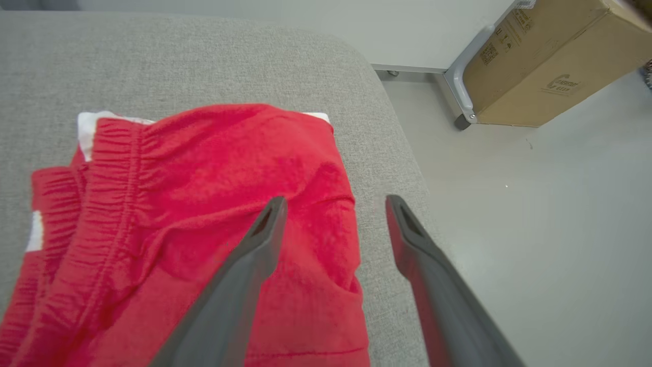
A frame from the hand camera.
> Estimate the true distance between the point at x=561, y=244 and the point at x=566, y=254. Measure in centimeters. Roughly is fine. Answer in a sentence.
The point at x=561, y=244 and the point at x=566, y=254 sit about 3 cm from each other.
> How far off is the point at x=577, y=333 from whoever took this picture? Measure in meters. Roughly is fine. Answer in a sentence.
Seen from the camera, the point at x=577, y=333 lies at a depth of 0.62 m.
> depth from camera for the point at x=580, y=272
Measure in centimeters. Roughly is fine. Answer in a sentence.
Relative to the camera, the point at x=580, y=272 sits at a depth of 71 cm.
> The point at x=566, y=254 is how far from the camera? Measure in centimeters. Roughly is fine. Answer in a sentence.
The camera is separated from the point at x=566, y=254 by 74 cm.
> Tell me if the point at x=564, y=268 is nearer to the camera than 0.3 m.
No.
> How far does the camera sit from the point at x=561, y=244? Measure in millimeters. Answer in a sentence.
The point at x=561, y=244 is at a depth of 746 mm.
